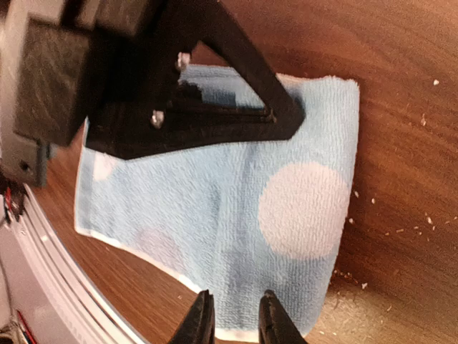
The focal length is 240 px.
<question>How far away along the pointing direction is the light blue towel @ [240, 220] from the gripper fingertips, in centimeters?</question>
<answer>3.5 cm from the fingertips.</answer>
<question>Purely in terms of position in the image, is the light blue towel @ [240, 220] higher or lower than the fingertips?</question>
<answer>The light blue towel @ [240, 220] is higher in the image.</answer>
